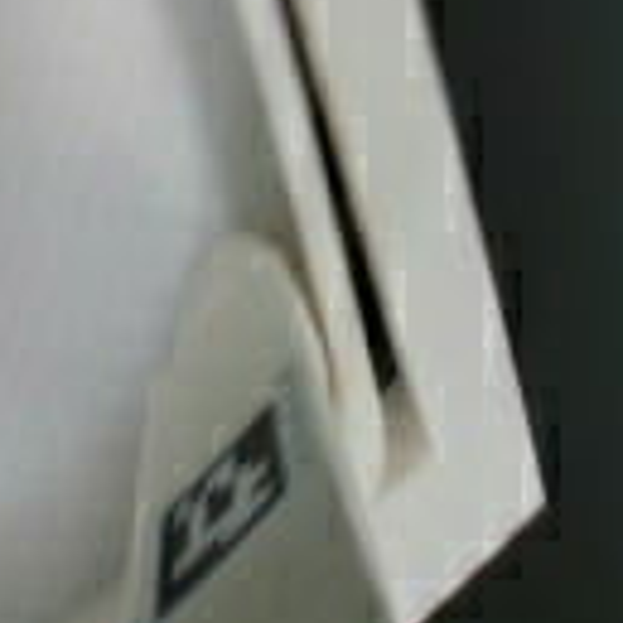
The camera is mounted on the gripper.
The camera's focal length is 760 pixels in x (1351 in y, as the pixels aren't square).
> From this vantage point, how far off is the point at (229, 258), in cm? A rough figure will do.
About 17 cm from the camera.
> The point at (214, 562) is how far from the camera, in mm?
Depth: 98 mm.
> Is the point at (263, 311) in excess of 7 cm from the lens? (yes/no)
yes
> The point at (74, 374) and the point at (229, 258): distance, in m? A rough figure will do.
Approximately 0.04 m.
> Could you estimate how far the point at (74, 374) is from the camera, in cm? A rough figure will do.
Its depth is about 18 cm.
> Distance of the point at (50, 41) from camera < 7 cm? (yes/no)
no
